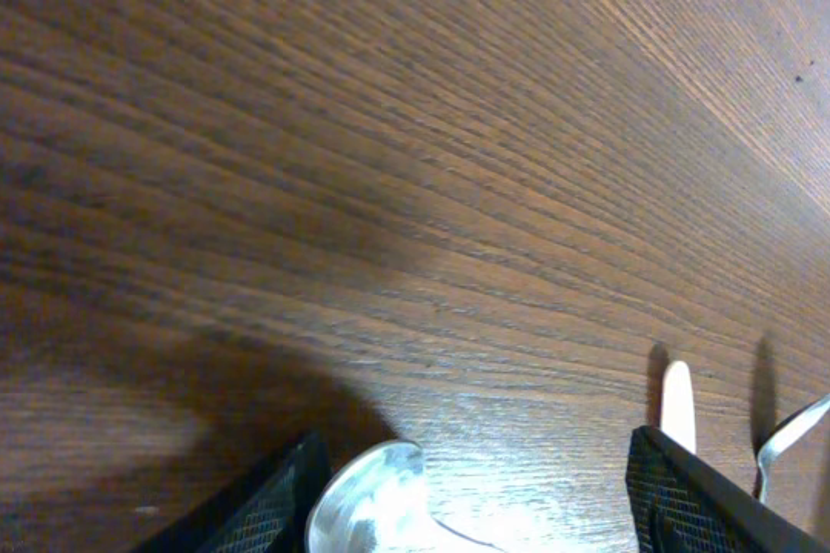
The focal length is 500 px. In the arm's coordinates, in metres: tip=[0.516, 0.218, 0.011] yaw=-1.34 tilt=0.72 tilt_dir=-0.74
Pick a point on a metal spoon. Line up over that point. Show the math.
Metal spoon: pixel (798, 423)
Going straight down, the gripper lands at: (421, 420)
Gap right in the image ~ 0.179 m
Gap up in the image ~ -0.036 m
Image right, in the arm's axes = (cos(yaw), sin(yaw)) = (cos(-1.34), sin(-1.34)) = (0.229, -0.973)
Image up, in the arm's axes = (-sin(yaw), cos(yaw)) = (0.973, 0.229)
Move = gap right * image right + gap up * image up = 0.179 * (0.229, -0.973) + (-0.036) * (0.973, 0.229) = (0.006, -0.182) m
Goal = tip + move = (0.516, 0.218) + (0.006, -0.182) = (0.522, 0.036) m
Distance to move = sqrt(0.006**2 + (-0.182)**2) = 0.182 m
Lined up to begin with (within 0.02 m)? 0.182 >= 0.02, so no
